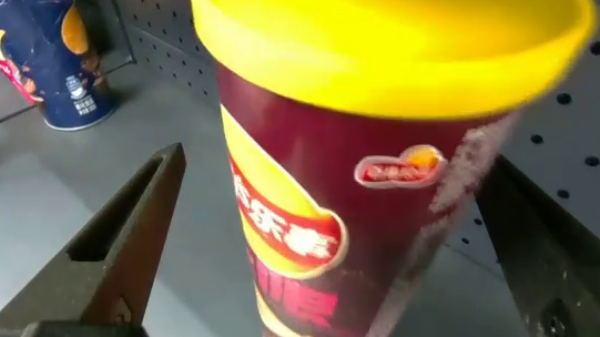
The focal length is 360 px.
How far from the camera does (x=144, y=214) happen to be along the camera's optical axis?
92 mm

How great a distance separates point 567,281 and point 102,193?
31.5cm

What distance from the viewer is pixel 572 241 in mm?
81

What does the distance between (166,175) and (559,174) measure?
20.6 centimetres

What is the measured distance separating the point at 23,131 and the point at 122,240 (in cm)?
34.8

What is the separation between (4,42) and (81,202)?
0.441 ft

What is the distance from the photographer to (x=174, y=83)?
41.4 centimetres

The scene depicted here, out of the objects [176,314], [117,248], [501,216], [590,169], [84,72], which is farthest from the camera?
[84,72]

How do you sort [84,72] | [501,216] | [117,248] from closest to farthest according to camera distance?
[117,248] → [501,216] → [84,72]

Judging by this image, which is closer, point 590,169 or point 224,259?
point 590,169

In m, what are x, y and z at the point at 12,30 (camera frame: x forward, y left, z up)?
(0.273, 0.215, 0.104)

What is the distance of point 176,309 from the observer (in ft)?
0.79

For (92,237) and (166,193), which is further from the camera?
(166,193)

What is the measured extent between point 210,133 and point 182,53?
0.10 m

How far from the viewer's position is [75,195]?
0.30 metres

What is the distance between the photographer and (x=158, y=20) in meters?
0.38

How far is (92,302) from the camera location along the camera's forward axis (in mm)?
69

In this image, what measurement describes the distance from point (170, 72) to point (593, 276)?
1.356ft

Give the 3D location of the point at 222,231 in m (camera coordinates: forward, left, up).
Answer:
(0.283, 0.059, -0.049)

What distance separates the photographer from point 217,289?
9.86 inches

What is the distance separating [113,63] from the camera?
0.44 m

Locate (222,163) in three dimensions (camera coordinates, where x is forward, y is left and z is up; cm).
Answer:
(33.3, 7.0, 0.4)

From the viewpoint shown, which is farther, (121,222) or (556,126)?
(556,126)
